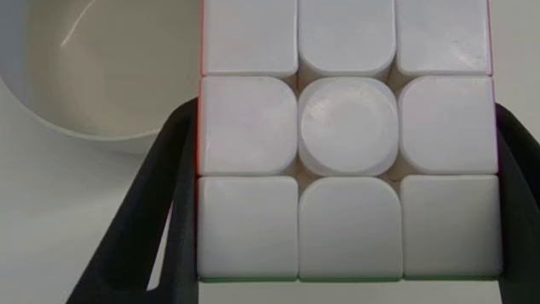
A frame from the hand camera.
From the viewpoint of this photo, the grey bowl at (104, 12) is 28 cm away.
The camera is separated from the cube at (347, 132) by 11 cm.
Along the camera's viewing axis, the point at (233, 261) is 11 cm out.
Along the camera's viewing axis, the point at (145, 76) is 27 cm out.
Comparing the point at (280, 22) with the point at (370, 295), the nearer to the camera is the point at (280, 22).
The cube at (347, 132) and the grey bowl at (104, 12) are 21 cm apart.
